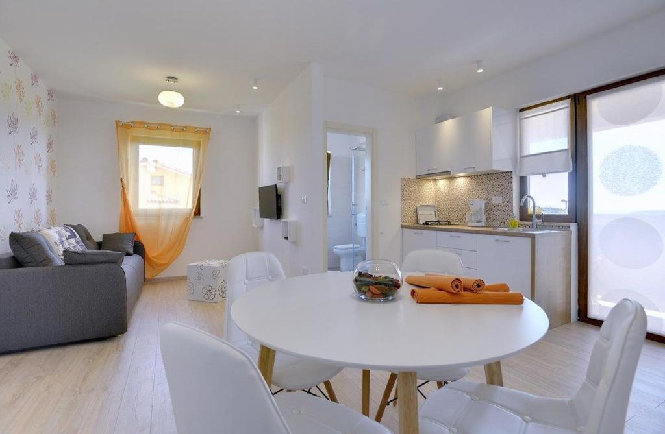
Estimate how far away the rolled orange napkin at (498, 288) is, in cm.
137.7
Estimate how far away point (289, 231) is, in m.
3.988
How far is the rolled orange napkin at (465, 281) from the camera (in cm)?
134.1
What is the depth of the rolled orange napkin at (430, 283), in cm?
136.2
